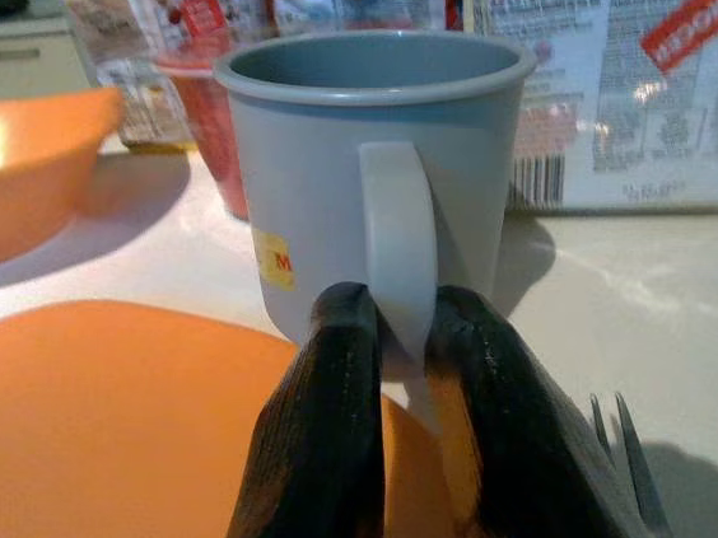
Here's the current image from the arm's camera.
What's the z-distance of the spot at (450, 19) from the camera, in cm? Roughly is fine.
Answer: 27
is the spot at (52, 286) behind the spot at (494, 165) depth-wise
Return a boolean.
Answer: true
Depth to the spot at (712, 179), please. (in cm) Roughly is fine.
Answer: 21
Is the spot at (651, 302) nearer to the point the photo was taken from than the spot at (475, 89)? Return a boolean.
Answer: false
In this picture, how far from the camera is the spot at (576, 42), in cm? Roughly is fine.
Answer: 19
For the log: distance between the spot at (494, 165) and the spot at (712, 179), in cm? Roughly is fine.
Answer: 13
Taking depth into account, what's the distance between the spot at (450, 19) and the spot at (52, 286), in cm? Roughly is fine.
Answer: 23
